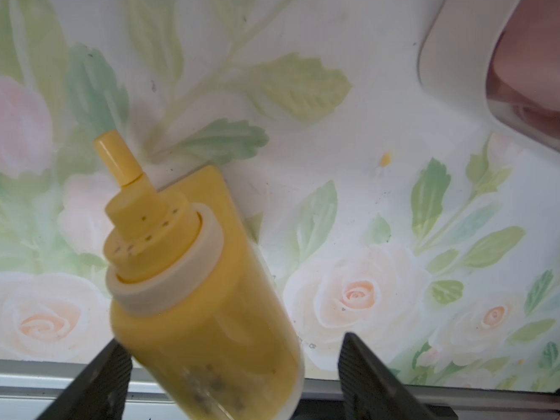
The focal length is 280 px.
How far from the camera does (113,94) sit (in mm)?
111

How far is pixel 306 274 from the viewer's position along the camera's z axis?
7.60 inches

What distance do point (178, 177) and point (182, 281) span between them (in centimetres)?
8.0

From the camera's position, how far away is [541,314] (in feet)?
1.025

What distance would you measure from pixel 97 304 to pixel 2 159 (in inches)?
3.36

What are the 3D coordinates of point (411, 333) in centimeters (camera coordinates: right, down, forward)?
(10.5, 9.4, 25.9)

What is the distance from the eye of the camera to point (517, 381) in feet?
1.188

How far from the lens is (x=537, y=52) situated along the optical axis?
11.3cm

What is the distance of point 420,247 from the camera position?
218 mm

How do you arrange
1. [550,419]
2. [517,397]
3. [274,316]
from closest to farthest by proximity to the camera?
[274,316] < [517,397] < [550,419]

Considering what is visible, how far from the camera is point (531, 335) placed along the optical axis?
326 millimetres

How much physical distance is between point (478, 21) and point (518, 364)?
35.1 centimetres

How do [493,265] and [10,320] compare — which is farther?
[493,265]

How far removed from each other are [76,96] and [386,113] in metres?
0.153

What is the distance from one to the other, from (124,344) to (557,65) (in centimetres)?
16.2

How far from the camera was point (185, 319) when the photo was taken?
69mm

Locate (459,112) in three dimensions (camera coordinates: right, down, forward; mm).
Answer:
(102, -53, 179)

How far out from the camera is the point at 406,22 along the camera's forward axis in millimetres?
145

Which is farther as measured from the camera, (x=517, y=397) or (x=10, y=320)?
(x=517, y=397)

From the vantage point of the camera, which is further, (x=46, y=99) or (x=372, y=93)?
(x=372, y=93)

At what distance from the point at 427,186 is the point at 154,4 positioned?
18.0 centimetres

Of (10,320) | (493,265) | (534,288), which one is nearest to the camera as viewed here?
(10,320)

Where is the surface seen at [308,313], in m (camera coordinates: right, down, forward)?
(0.018, 0.068, 0.210)
